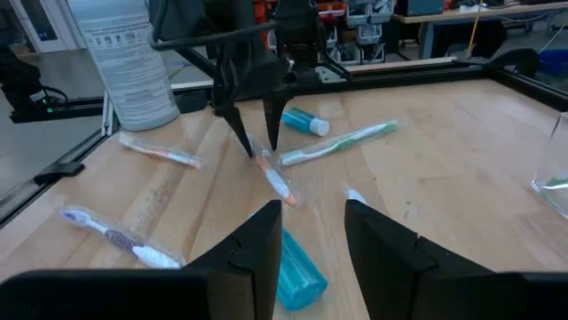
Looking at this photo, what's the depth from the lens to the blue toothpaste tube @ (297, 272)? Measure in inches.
I'd say 8.2 in.
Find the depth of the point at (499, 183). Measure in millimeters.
298 mm or so.
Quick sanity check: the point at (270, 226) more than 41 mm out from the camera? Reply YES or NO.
YES
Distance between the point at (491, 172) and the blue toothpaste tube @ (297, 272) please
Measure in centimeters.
It comes to 25.2 cm.
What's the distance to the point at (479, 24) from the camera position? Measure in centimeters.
It's roughly 209.3 cm from the lens.
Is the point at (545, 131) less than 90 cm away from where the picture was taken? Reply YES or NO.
YES
